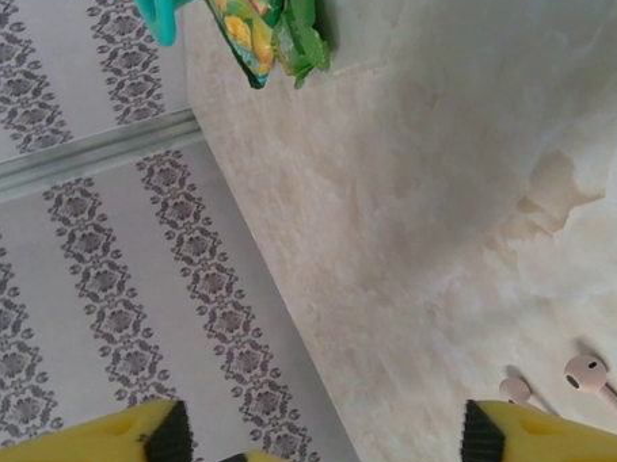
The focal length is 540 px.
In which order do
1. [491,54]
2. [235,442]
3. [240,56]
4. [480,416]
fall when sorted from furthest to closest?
1. [235,442]
2. [240,56]
3. [491,54]
4. [480,416]

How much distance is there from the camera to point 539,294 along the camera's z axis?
23.9 centimetres

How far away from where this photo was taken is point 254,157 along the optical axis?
22.93 inches

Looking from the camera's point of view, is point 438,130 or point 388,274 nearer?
point 438,130

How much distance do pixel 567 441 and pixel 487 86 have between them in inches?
7.01

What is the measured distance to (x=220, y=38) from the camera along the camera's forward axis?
53.4 cm

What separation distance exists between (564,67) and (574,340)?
0.118 m

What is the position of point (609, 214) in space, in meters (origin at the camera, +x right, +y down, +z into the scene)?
(0.109, -0.006, 0.188)

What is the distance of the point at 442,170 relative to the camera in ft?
0.893

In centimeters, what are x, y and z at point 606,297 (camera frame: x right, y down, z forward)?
(11.6, 2.6, 20.3)

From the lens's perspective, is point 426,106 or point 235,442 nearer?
point 426,106

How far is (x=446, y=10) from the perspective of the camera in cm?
22.6

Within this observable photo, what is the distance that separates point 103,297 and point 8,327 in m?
0.118

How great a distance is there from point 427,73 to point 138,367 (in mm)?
583

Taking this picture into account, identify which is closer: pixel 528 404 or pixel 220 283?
pixel 528 404

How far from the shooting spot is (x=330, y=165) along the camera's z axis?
403 millimetres

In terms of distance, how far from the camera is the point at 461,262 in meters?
0.288

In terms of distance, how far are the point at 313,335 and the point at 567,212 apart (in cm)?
45.2

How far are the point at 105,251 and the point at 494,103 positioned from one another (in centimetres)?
64.2

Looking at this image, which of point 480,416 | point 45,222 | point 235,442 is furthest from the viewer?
point 45,222

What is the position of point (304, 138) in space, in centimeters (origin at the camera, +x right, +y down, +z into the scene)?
(-0.3, -7.4, 42.8)

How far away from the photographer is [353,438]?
0.637 m

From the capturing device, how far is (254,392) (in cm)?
71.3
